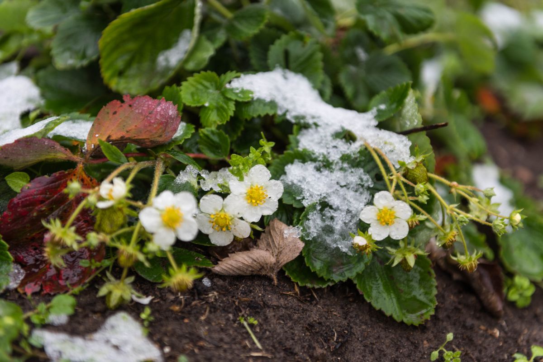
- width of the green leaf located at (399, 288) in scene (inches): 1.2
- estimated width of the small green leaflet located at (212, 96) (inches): 1.1
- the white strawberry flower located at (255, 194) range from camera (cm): 22.8
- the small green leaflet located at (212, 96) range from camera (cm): 25.5
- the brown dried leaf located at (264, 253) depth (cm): 23.2
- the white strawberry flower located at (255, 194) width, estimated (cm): 1.7
